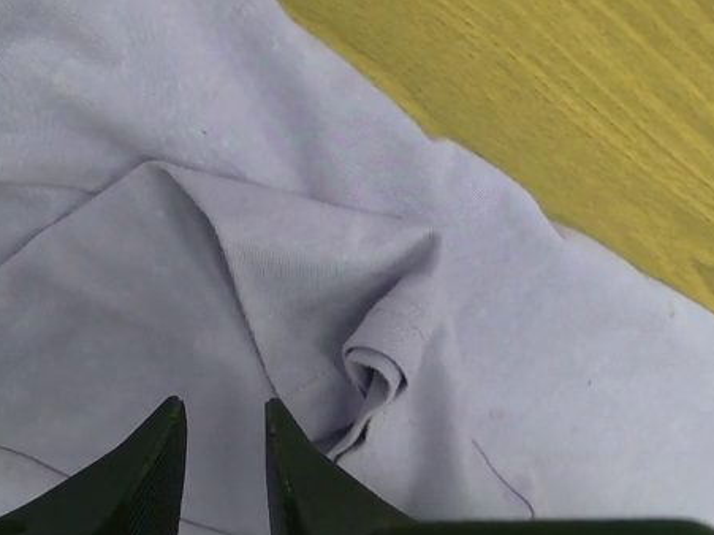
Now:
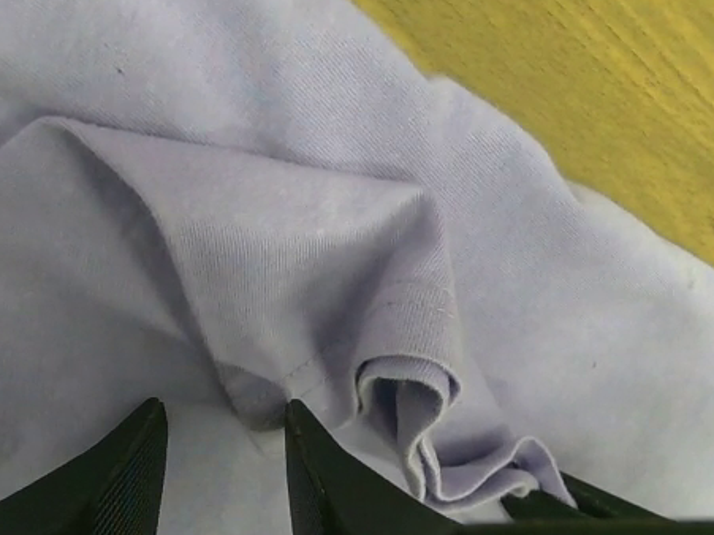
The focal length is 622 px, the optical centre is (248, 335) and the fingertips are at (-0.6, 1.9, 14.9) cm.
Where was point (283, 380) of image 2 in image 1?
[315, 372]
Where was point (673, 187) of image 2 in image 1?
[655, 232]
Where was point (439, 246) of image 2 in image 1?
[433, 271]
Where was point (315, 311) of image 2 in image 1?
[341, 319]
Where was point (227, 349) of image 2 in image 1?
[271, 345]
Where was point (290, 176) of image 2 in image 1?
[324, 212]
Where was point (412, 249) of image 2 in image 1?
[413, 273]
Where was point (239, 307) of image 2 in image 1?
[280, 312]
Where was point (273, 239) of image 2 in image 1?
[306, 259]
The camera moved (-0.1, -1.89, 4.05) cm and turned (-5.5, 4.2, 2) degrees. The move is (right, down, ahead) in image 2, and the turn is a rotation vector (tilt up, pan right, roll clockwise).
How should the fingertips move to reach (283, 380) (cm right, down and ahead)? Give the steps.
Match in image 1: (315, 372)
Lens distortion: small
Without the rotation = (315, 372) rotated by (5.5, -4.2, -2) degrees = (269, 311)
Parallax in y = 311 - 380 = -69 px
Pixels from centre = 311 - 335 = -24 px
Depth = (focal length · move down - pixels from centre · move ahead) / parallax = (622 · (-1.89) - (-24) · 4.05) / (-69) = (-1175.58 - (-97.2)) / (-69) = -1078.38 / (-69) = 15.6 cm
Right of the camera = (x - centre x) · depth / focal length = (283 - 248) · 15.6 / 622 = 0.9 cm
Down from the camera = (y - centre y) · depth / focal length = (380 - 335) · 15.6 / 622 = 1.1 cm
From the fingertips = (right, down, depth) - fingertips = (0.9, 1.1, 15.6) - (-0.6, 1.9, 14.9) = (1.5, -0.8, 0.7) cm
If I closed now, would that point be between the fingertips? maybe
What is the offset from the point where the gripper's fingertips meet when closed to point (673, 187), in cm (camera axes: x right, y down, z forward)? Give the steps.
Match in image 1: (655, 232)
Lens distortion: small
Without the rotation = (655, 232) rotated by (5.5, -4.2, -2) degrees = (596, 162)
Parallax in x = 596 - 673 = -77 px
Pixels from centre = 596 - 248 = 348 px
Depth = (focal length · move right - pixels from centre · move ahead) / parallax = (622 · (-0.1) - 348 · 4.05) / (-77) = (-62.2 - 1409.4) / (-77) = -1471.6 / (-77) = 19.1 cm
Right of the camera ≈ 13.3 cm
Down from the camera ≈ -4.6 cm
From the fingertips = (right, down, depth) - fingertips = (13.3, -4.6, 19.1) - (-0.6, 1.9, 14.9) = (13.9, -6.5, 4.2) cm
If I closed now, would that point be between the fingertips? no
